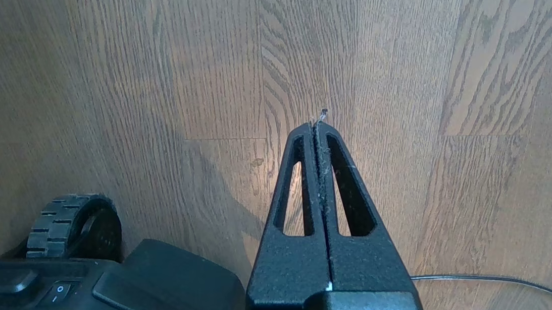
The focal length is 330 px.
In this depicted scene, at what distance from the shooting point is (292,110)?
0.449 metres

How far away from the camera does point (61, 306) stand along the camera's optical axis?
1.114ft

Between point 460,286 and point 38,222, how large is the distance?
678 millimetres

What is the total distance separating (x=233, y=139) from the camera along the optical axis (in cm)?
47.4

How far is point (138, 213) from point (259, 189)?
8.22 inches

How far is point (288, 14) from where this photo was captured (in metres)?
0.395

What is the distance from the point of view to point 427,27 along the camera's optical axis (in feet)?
1.285

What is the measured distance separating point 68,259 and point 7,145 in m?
0.241

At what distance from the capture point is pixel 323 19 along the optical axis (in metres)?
0.395

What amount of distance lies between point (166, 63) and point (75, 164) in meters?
0.227

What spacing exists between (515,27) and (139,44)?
18.83 inches

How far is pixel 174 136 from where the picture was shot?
478 millimetres

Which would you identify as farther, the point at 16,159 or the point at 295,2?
the point at 16,159

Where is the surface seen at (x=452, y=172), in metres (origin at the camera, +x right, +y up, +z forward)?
(0.265, -0.026, 0.477)

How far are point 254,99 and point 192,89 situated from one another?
0.085 m

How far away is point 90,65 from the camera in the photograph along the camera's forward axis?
43.9 cm

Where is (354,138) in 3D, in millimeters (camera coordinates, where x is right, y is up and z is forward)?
(113, 24, 462)

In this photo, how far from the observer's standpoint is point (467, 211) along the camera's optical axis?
0.506m

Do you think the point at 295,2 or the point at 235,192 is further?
the point at 235,192

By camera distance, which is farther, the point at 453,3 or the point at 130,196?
the point at 130,196

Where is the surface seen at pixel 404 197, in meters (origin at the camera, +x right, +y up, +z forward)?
(0.201, -0.067, 0.499)
